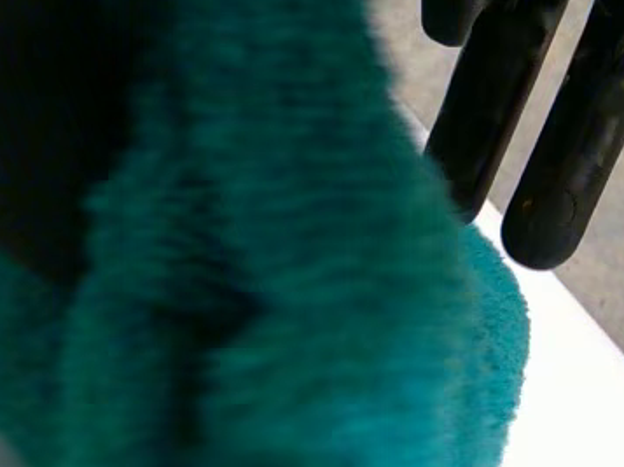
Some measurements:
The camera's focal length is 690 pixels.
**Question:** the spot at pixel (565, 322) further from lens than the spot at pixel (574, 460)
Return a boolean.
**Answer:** True

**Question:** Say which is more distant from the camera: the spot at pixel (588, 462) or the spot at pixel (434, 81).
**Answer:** The spot at pixel (434, 81).

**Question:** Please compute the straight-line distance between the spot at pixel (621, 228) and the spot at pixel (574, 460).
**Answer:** About 38.9 cm.

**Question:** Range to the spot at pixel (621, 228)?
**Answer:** About 61.5 cm.

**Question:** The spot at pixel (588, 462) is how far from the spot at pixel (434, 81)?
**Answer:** About 55.7 cm.

